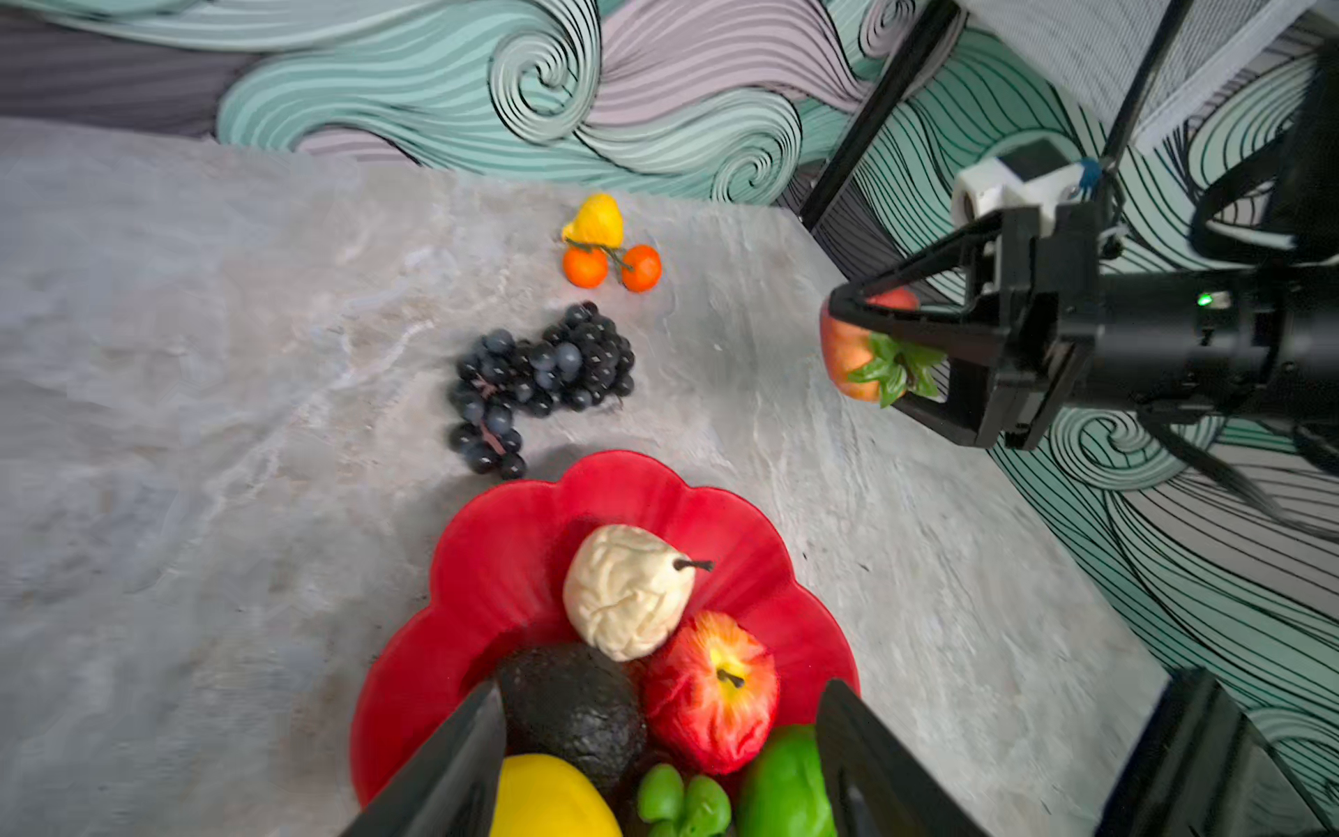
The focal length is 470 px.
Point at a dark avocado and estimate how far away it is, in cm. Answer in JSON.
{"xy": [572, 706], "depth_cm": 21.0}
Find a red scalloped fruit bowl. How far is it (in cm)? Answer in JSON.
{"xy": [508, 559], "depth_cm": 25.7}
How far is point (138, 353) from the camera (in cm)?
27.5
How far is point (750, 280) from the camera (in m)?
0.584
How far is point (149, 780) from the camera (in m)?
0.189
